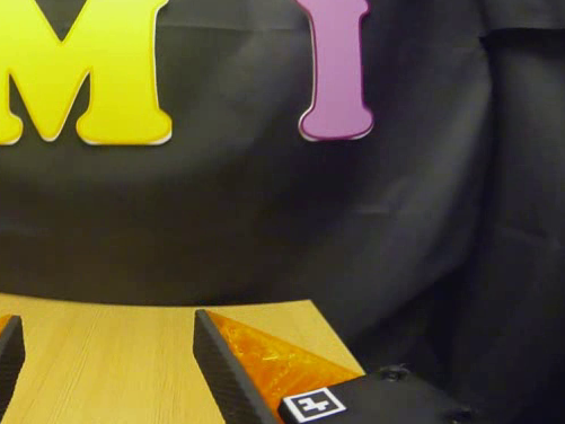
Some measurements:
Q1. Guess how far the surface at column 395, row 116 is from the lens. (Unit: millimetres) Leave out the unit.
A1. 651

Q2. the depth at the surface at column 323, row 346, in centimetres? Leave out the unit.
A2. 61.1

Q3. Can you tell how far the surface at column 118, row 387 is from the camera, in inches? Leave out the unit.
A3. 16.7

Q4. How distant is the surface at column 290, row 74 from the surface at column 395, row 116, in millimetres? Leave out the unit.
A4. 237

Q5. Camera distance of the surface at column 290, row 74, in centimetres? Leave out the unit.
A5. 54.3

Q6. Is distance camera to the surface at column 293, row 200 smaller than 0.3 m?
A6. No.

